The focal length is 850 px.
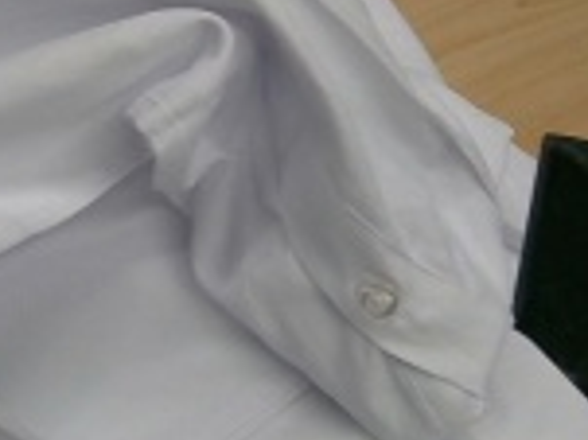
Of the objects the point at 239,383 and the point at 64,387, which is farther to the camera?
the point at 239,383

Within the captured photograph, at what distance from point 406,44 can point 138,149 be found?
126mm

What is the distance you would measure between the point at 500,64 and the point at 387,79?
6.03 inches

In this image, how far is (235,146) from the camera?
0.240 metres

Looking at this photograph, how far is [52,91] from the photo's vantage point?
20.4 cm

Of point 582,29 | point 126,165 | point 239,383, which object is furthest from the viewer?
point 582,29

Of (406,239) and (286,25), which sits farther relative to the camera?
(406,239)

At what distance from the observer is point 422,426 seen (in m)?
0.244

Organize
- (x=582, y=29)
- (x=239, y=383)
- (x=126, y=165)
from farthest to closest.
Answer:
(x=582, y=29)
(x=239, y=383)
(x=126, y=165)

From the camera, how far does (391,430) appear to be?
24.8 centimetres

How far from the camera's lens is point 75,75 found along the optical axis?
20.5 cm

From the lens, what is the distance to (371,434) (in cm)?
25.5

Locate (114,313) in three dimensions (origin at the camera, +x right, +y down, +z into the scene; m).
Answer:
(-0.052, 0.027, 0.245)

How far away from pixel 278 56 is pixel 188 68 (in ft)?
0.073

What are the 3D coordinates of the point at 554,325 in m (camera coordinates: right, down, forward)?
(0.026, 0.011, 0.099)

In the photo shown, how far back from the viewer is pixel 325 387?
252mm

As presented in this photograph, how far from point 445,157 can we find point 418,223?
22 mm

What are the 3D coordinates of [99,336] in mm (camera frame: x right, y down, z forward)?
(-56, 34, 241)

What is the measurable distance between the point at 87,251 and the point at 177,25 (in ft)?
0.251

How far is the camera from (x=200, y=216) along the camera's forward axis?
251mm

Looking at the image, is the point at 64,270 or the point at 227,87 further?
the point at 64,270

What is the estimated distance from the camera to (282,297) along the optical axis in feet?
0.804
